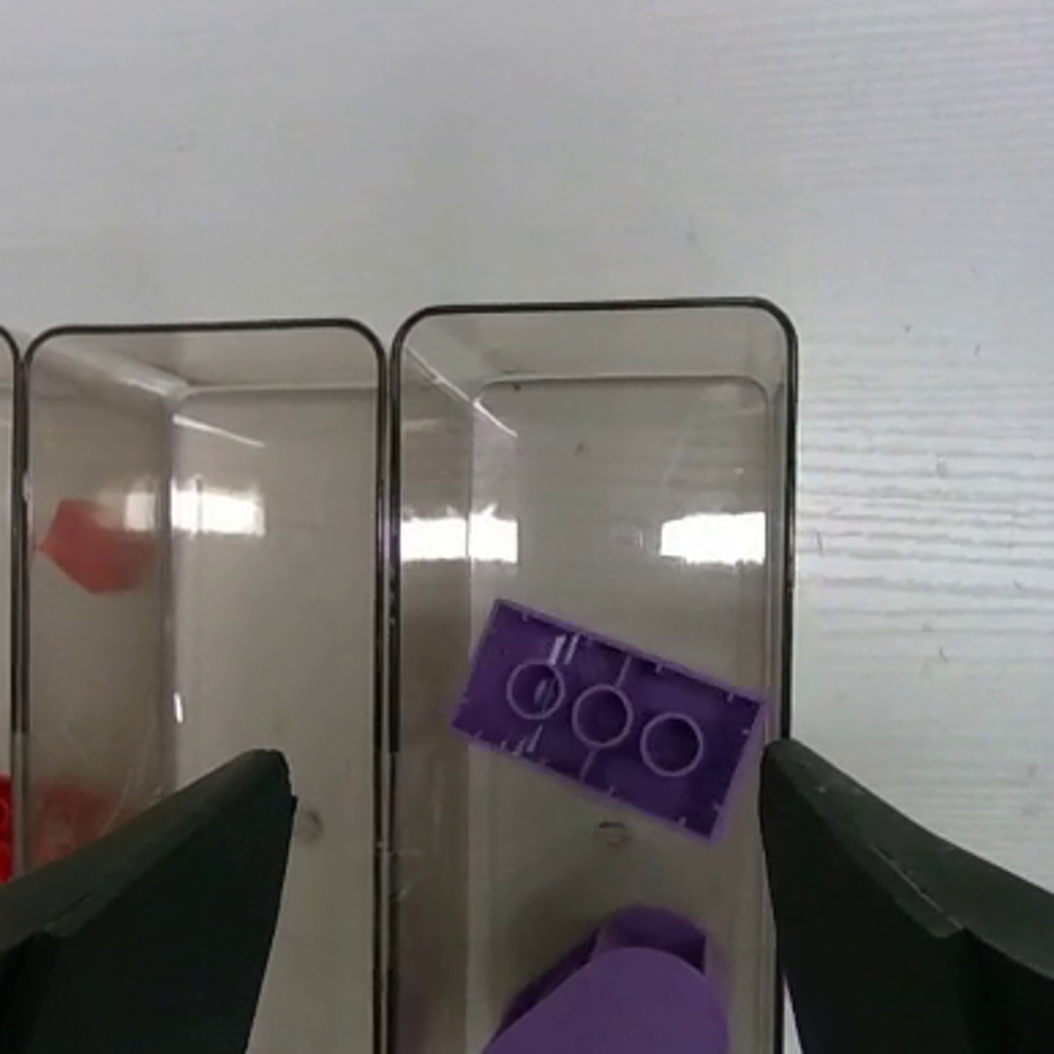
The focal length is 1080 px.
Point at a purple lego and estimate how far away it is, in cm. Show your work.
Pixel: (614, 717)
Endpoints: (472, 667), (736, 770)
Apparent size = sqrt((736 - 472)^2 + (770 - 667)^2) = 283 px
True size ≈ 6.4 cm
Distance from the camera = focal length * true size / apparent size = 1080 * 6.4 / 283 = 24.4 cm
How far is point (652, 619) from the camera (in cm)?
26.5
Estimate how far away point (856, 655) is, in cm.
25.8
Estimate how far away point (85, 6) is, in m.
0.284
